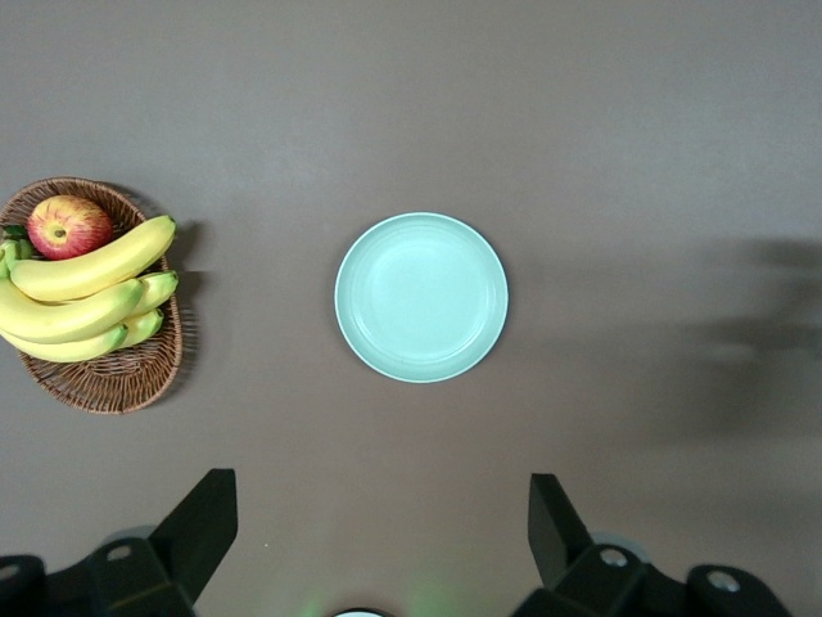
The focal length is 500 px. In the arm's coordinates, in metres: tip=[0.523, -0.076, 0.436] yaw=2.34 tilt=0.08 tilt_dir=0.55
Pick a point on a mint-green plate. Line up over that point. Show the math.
Mint-green plate: pixel (420, 295)
Where the gripper would land: (413, 304)
Error right in the picture ≈ 0.009 m
Error up in the picture ≈ 0.011 m
Picture right, in the arm's axes = (cos(yaw), sin(yaw)) = (cos(2.34), sin(2.34)) = (-0.696, 0.718)
Picture up, in the arm's axes = (-sin(yaw), cos(yaw)) = (-0.718, -0.696)
Move = error right * picture right + error up * picture up = 0.009 * (-0.696, 0.718) + 0.011 * (-0.718, -0.696) = (-0.014, -0.001) m
Goal = tip + move = (0.523, -0.076) + (-0.014, -0.001) = (0.509, -0.077) m
Distance to move = sqrt((-0.014)^2 + (-0.001)^2) = 0.014 m
Lined up to begin with (within 0.02 m)? 0.014 < 0.02, so yes
